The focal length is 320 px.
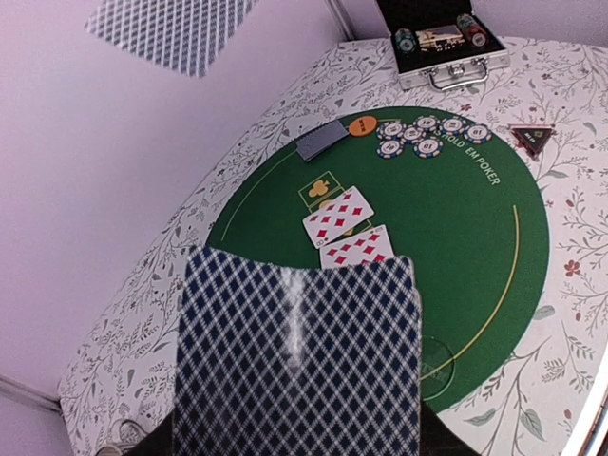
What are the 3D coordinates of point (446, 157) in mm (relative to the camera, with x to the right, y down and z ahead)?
(189, -86, 386)

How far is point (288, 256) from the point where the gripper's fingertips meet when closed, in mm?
323

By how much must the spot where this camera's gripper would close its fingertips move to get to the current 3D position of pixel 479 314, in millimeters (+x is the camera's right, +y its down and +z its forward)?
(164, 32, 166)

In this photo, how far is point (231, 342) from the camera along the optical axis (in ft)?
0.221

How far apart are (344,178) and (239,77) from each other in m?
0.369

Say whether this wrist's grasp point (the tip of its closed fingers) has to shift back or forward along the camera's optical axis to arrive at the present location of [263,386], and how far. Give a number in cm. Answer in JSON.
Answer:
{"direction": "back", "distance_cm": 3.0}

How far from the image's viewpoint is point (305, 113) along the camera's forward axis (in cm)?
62.1

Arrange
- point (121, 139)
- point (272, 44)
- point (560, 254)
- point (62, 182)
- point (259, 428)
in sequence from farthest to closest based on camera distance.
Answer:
point (272, 44), point (121, 139), point (62, 182), point (560, 254), point (259, 428)

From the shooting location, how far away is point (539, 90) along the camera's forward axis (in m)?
0.371

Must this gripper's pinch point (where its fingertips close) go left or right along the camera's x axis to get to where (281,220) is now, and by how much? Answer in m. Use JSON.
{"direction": "left", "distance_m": 0.028}

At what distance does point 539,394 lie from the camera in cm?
19.2

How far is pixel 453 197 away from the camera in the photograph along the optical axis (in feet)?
1.141

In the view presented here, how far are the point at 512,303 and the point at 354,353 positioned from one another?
0.262 m

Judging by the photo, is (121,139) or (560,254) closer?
(560,254)

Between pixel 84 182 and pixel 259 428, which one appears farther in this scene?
pixel 84 182

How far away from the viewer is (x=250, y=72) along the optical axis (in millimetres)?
657

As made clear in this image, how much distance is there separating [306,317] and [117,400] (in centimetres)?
51.4

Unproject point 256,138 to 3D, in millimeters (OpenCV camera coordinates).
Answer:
(-94, -178, 656)

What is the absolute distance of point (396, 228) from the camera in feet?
1.189

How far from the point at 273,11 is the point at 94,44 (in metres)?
0.408

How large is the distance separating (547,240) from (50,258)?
2.429ft

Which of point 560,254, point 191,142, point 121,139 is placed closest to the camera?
point 560,254

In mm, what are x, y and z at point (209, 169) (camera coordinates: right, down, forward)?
(-195, -115, 665)

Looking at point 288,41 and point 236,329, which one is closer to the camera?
point 236,329

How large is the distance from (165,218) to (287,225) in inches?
12.22

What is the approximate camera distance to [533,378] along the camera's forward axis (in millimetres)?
203

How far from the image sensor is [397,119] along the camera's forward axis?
1.563ft
